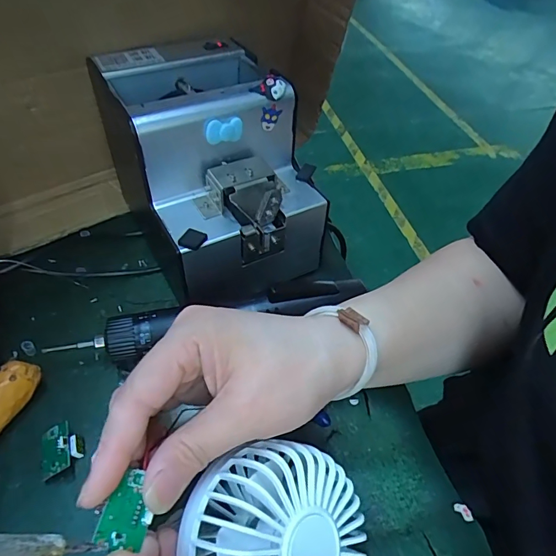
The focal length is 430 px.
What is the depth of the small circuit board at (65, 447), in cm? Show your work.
Endpoints: (66, 421), (45, 481)
Real size ~ 4.1 cm
Size in the image = sqrt((66 - 45)**2 + (481 - 421)**2) = 64 px
Distance from the camera = focal length * real size / size in the image = 430 * 4.1 / 64 = 27.5 cm
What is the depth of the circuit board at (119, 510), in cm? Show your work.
Endpoints: (143, 470), (110, 551)
Real size ~ 3.7 cm
Size in the image = sqrt((143 - 110)**2 + (551 - 470)**2) = 87 px
Distance from the camera = focal length * real size / size in the image = 430 * 3.7 / 87 = 18.3 cm
